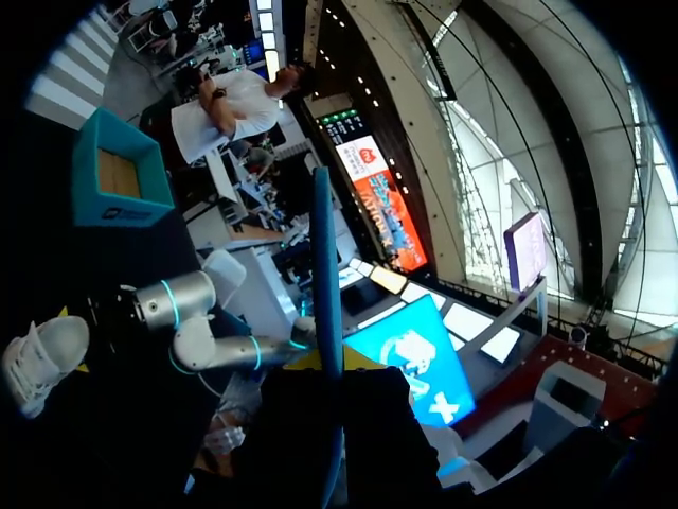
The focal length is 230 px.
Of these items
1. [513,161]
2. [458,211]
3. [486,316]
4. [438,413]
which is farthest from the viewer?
[458,211]

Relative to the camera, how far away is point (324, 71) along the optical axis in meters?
5.519

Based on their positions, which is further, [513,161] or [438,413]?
[513,161]

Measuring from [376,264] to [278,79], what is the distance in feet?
19.567

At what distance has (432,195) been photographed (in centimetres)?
543.2

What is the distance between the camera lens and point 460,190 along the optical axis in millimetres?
4937

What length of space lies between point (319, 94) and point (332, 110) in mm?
779

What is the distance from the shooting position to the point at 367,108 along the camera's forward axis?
18.883ft

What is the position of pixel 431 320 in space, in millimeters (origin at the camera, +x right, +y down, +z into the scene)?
(613, 395, 1327)

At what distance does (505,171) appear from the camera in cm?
350.7

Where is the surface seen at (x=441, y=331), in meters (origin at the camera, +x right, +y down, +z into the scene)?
(0.684, 0.470, 1.308)

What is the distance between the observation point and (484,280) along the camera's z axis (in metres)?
4.742

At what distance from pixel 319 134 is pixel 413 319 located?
266.06 inches

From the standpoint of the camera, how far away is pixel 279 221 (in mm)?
5242

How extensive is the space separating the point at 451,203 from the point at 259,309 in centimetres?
533.6

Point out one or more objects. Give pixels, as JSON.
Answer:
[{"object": "insole", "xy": [326, 298]}]

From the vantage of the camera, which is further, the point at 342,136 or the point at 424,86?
the point at 342,136

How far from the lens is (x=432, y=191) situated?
5388 millimetres
